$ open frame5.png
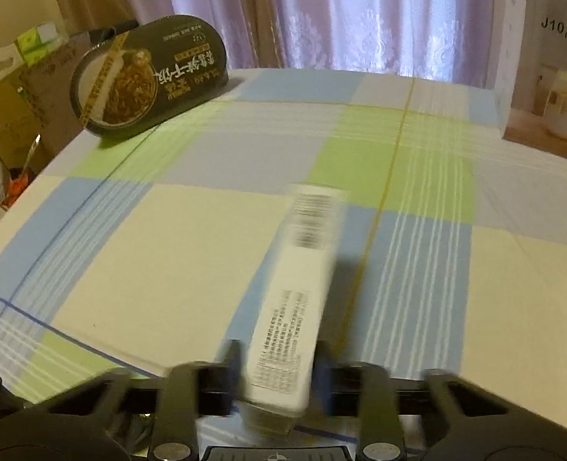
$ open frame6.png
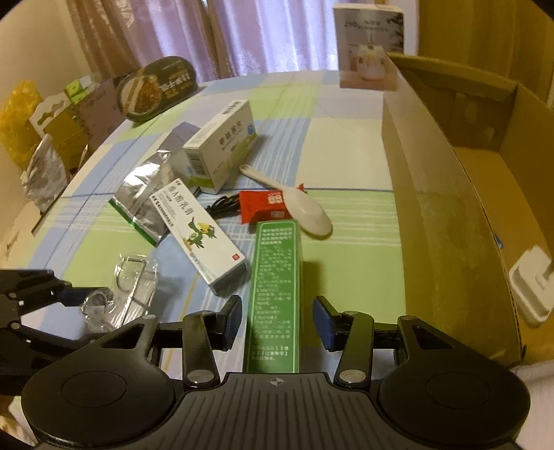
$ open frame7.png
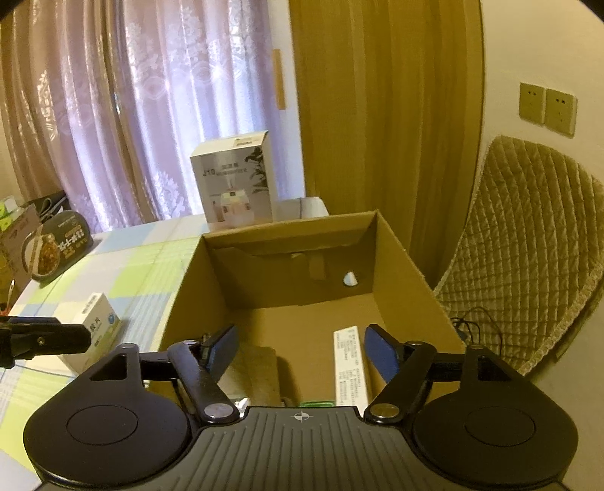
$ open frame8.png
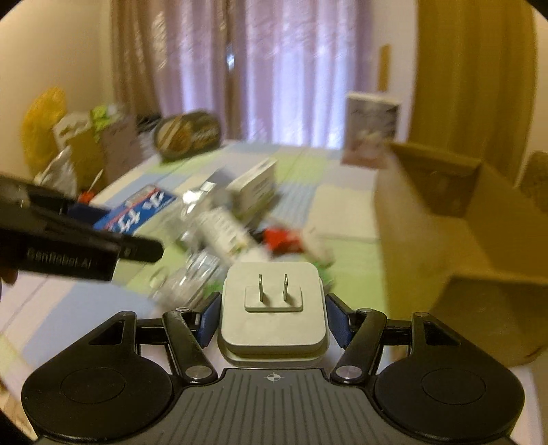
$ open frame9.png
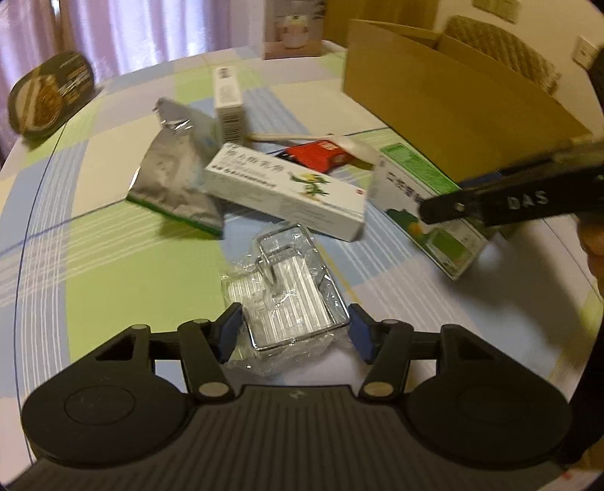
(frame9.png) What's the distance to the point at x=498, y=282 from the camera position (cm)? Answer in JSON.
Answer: {"answer_cm": 20.9}
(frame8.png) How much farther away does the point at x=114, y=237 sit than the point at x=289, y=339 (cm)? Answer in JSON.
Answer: {"answer_cm": 3.0}
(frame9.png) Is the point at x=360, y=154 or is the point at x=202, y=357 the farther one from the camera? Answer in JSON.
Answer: {"answer": "point at x=360, y=154"}
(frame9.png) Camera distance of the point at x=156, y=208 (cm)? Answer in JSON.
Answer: {"answer_cm": 18.3}
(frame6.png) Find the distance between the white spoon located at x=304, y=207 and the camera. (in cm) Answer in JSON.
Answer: {"answer_cm": 24.8}
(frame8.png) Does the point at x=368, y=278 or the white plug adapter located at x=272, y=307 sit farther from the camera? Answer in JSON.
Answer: {"answer": "point at x=368, y=278"}
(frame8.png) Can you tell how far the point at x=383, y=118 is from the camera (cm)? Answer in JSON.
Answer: {"answer_cm": 52.2}
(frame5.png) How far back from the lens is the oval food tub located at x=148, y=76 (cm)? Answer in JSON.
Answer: {"answer_cm": 39.1}
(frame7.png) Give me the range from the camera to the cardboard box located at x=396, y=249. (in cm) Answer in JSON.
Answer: {"answer_cm": 26.9}
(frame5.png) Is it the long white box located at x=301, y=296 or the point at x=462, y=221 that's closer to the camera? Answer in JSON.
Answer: {"answer": "long white box located at x=301, y=296"}
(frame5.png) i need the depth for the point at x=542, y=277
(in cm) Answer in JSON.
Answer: {"answer_cm": 20.9}
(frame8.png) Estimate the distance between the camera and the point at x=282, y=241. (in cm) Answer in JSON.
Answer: {"answer_cm": 32.7}
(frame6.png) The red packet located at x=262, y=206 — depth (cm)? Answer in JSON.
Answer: {"answer_cm": 25.7}
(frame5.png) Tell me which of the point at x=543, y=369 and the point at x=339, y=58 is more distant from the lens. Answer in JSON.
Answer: {"answer": "point at x=339, y=58"}
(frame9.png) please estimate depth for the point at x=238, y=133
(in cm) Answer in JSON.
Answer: {"answer_cm": 24.3}
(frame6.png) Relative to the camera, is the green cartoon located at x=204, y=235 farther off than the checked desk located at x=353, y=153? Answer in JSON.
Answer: {"answer": false}
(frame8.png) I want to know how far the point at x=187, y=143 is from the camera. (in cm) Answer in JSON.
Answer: {"answer_cm": 63.2}
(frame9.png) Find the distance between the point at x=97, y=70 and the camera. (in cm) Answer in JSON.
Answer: {"answer_cm": 86.3}
